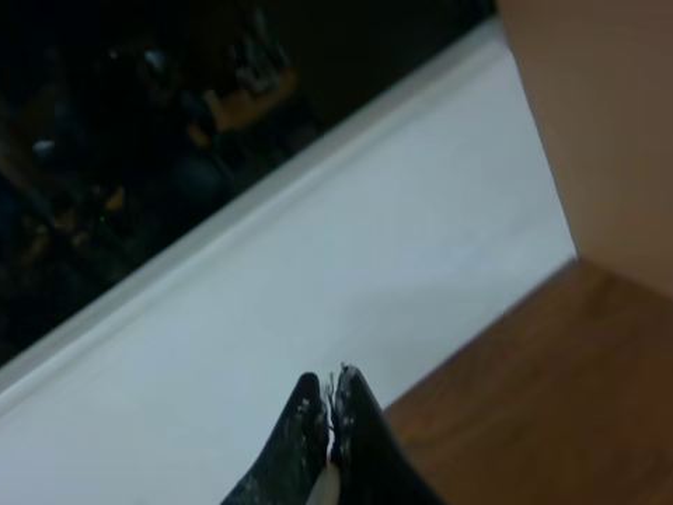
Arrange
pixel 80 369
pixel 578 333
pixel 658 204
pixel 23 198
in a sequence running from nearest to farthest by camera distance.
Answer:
pixel 80 369
pixel 658 204
pixel 578 333
pixel 23 198

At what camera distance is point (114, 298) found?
1.666 ft

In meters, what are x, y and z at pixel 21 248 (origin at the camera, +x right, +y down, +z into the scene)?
(-1.358, -0.015, 1.898)

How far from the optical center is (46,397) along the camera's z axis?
48.2 centimetres

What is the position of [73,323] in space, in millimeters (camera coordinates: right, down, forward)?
(-301, 81, 508)

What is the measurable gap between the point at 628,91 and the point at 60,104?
1980mm

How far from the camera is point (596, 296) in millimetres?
671

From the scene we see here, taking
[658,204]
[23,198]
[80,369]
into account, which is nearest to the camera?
[80,369]

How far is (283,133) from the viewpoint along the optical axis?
7.107 ft

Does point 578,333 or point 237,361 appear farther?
point 578,333

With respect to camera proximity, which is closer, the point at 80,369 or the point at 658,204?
the point at 80,369

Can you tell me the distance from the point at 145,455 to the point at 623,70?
0.685 meters

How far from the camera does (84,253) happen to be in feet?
6.569

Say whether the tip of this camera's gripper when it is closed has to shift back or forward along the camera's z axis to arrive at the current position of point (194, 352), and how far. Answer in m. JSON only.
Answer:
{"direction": "forward", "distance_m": 0.435}

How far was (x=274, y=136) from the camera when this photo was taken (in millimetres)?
2155

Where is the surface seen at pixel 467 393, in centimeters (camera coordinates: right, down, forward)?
(18.4, 19.8, 64.6)

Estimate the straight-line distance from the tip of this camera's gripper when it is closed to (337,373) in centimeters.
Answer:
54.4

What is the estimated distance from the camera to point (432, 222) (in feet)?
1.996

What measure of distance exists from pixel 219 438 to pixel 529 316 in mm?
480

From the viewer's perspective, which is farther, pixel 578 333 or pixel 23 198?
pixel 23 198

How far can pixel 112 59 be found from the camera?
1.806m

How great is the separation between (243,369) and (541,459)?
0.370 metres

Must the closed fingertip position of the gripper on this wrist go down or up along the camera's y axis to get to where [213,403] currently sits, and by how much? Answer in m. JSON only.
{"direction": "down", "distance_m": 0.153}

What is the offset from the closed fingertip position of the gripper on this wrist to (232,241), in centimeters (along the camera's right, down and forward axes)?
(-11.4, -4.6, 41.5)

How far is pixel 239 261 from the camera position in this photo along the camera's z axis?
0.518 m

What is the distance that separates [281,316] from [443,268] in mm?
239

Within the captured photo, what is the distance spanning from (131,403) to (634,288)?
68.5cm
